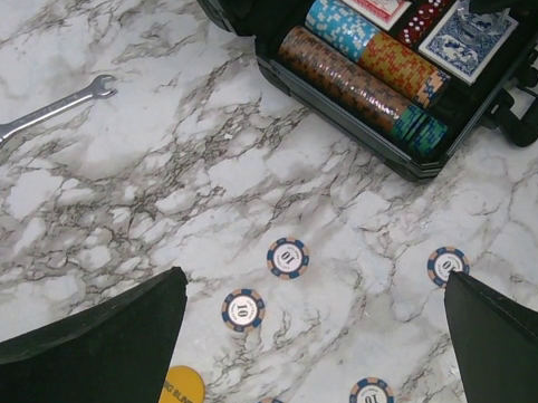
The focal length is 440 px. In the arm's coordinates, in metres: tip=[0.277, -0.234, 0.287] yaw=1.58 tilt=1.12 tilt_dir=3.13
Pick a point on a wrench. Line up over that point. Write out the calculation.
Wrench: at (98, 90)
Spot straight below the gripper: (320, 317)
Offset right in the image ≈ -0.232 m
Offset up in the image ≈ 0.233 m
Image right, in the arm's axes = (cos(yaw), sin(yaw)) = (cos(1.58), sin(1.58)) = (-0.009, 1.000)
Image up, in the arm's axes = (-sin(yaw), cos(yaw)) = (-1.000, -0.009)
Move = offset right × image right + offset up × image up = -0.232 × (-0.009, 1.000) + 0.233 × (-1.000, -0.009) = (-0.231, -0.234) m
Target = tip + move = (0.277, -0.234) + (-0.231, -0.234) = (0.046, -0.468) m
Length of the move = √((-0.231)² + (-0.234)²) = 0.329 m
Lined up already (within 0.02 m)? 0.329 ≥ 0.02, so no
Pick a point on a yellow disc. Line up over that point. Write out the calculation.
Yellow disc: at (182, 392)
Spot straight below the gripper: (320, 317)
Offset right in the image ≈ -0.125 m
Offset up in the image ≈ -0.066 m
Image right, in the arm's axes = (cos(yaw), sin(yaw)) = (cos(1.58), sin(1.58)) = (-0.009, 1.000)
Image up, in the arm's axes = (-sin(yaw), cos(yaw)) = (-1.000, -0.009)
Move = offset right × image right + offset up × image up = -0.125 × (-0.009, 1.000) + (-0.066) × (-1.000, -0.009) = (0.067, -0.124) m
Target = tip + move = (0.277, -0.234) + (0.067, -0.124) = (0.344, -0.358) m
Length of the move = √(0.067² + (-0.124)²) = 0.141 m
Lined up already (within 0.02 m)? 0.141 ≥ 0.02, so no
